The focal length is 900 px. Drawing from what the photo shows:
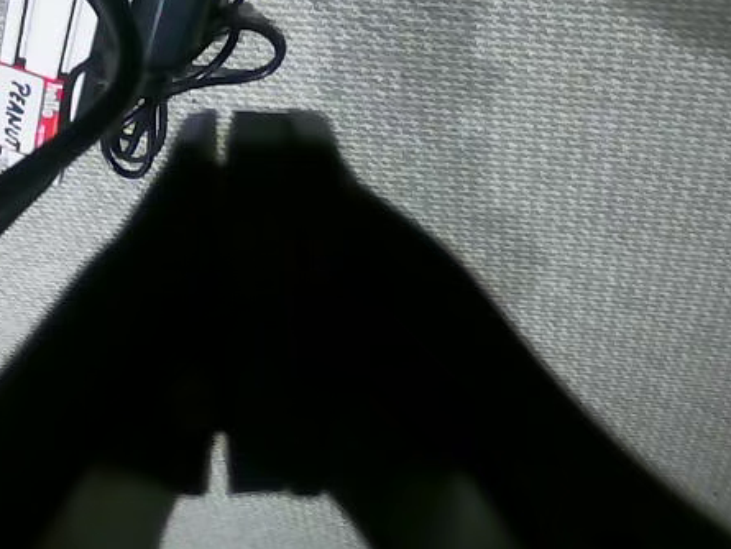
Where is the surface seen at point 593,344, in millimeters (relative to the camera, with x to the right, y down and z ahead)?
(195, 59, 822)

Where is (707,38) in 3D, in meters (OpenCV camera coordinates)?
(0.226, -0.159, 0.619)

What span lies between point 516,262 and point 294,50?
261 millimetres

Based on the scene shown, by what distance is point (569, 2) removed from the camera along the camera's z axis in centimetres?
60.4

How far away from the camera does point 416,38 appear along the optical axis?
0.628 m

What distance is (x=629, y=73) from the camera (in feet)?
2.096

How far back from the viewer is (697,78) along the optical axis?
0.639 meters

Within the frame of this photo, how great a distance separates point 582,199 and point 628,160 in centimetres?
4.7

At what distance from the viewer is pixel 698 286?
0.768m

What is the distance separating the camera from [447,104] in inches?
26.09

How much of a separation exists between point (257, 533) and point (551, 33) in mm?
640

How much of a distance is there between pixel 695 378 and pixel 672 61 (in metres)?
0.325

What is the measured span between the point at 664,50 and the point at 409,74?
17.1 centimetres

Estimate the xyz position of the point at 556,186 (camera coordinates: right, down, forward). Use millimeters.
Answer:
(143, -69, 707)

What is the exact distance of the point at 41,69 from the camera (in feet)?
2.027

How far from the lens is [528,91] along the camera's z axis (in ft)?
2.142

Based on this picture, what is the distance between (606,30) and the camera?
618mm
